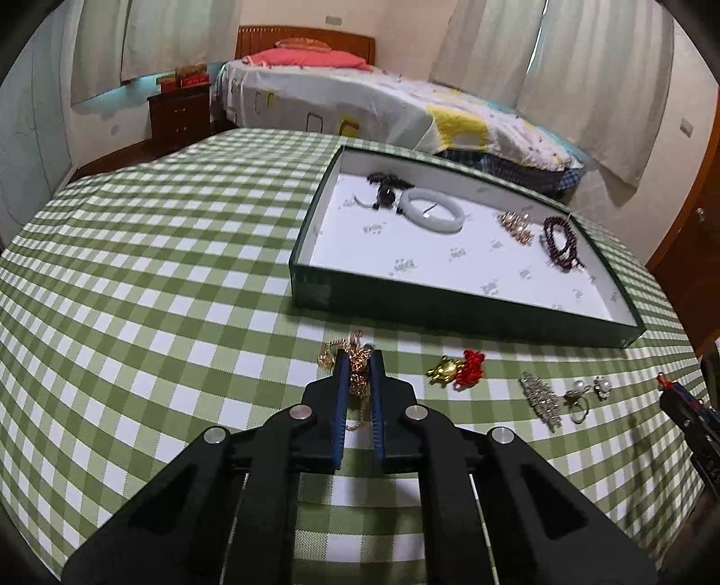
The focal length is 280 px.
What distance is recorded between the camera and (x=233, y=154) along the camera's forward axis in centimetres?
33.2

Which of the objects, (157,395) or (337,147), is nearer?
(157,395)

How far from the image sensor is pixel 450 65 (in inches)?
58.55

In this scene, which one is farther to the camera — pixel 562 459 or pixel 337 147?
pixel 337 147

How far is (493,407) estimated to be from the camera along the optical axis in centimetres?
13.7

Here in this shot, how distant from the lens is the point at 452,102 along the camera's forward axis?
2.306 feet

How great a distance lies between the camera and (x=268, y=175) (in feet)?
0.92

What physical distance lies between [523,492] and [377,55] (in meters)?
3.12

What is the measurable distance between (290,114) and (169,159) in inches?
26.71

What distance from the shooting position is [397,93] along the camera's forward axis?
0.52 metres

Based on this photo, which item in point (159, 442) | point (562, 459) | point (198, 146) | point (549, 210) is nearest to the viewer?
point (159, 442)

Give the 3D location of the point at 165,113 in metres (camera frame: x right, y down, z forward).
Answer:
(-1.315, -1.198, 1.236)

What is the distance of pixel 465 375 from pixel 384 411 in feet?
0.28

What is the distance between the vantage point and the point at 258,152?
0.35 meters

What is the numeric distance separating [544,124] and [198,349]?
6.351ft

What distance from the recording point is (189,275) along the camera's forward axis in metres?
0.17

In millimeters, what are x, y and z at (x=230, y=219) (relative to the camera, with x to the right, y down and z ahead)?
(-111, -61, 215)

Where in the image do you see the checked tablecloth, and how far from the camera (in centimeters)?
[149, 288], 15.1 centimeters
